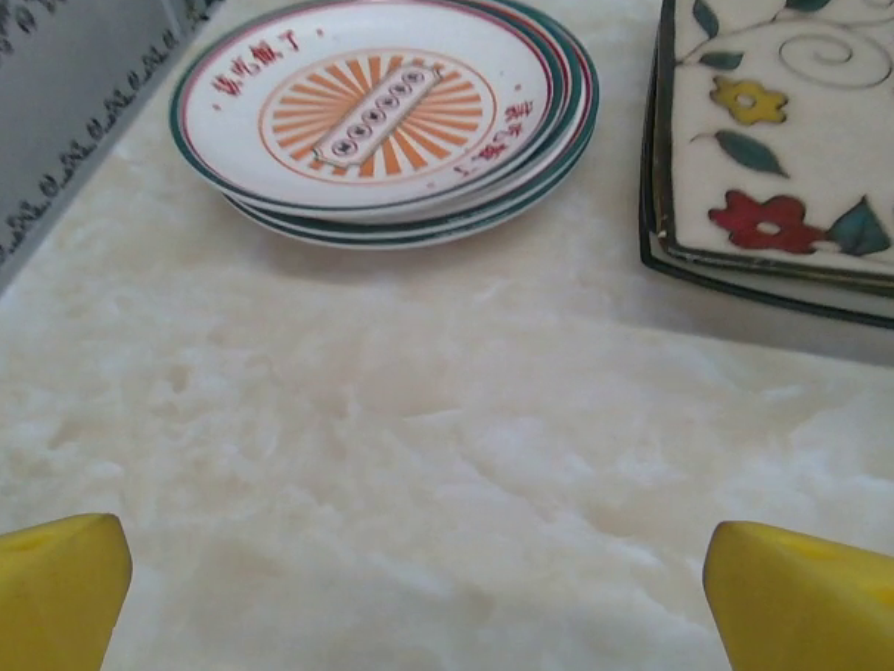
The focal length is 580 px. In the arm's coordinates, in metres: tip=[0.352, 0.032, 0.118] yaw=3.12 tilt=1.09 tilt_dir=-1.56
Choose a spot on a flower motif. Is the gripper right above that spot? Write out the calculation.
Flower motif: at (770, 224)
Spot straight below the gripper: (432, 647)
Gap right in the picture ~ 0.123 m
Gap up in the picture ~ 0.128 m
Picture right, in the arm's axes = (cos(yaw), sin(yaw)) = (cos(3.12), sin(3.12)) = (-1.000, 0.022)
Picture up, in the arm's axes = (-sin(yaw), cos(yaw)) = (-0.022, -1.000)
Move = gap right * picture right + gap up * picture up = 0.123 * (-1.000, 0.022) + 0.128 * (-0.022, -1.000) = (-0.126, -0.125) m
New position = tip + move = (0.352, 0.032) + (-0.126, -0.125) = (0.226, -0.093) m
Length of the move = sqrt((-0.126)**2 + (-0.125)**2) = 0.177 m
Lined up (within 0.02 m)? 0.177 >= 0.02, so no
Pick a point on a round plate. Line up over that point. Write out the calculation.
Round plate: at (365, 114)
Spot straight below the gripper: (432, 647)
Gap right in the picture ~ -0.029 m
Gap up in the picture ~ 0.222 m
Picture right, in the arm's axes = (cos(yaw), sin(yaw)) = (cos(3.12), sin(3.12)) = (-1.000, 0.022)
Picture up, in the arm's axes = (-sin(yaw), cos(yaw)) = (-0.022, -1.000)
Move = gap right * picture right + gap up * picture up = -0.029 * (-1.000, 0.022) + 0.222 * (-0.022, -1.000) = (0.024, -0.223) m
New position = tip + move = (0.352, 0.032) + (0.024, -0.223) = (0.376, -0.191) m
Length of the move = sqrt(0.024**2 + (-0.223)**2) = 0.224 m
Lined up before moving (within 0.02 m)? 0.224 >= 0.02, so no
